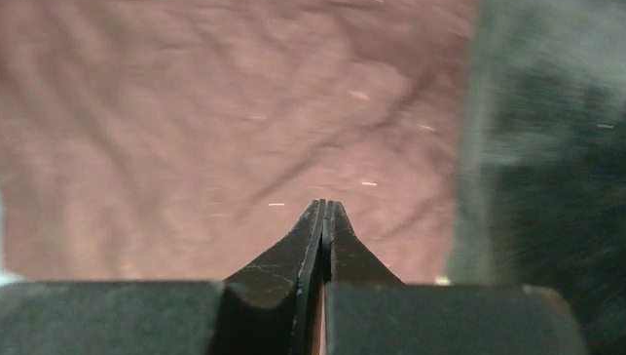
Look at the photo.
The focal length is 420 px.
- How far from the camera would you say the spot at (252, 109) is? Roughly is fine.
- 29 centimeters
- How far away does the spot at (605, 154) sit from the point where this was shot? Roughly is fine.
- 21 centimeters
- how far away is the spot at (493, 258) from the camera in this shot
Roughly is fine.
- 23 centimeters
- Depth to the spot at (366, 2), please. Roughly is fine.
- 22 centimeters
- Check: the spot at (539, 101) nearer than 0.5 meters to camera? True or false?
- true
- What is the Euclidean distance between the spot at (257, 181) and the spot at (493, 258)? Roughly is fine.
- 16 centimeters
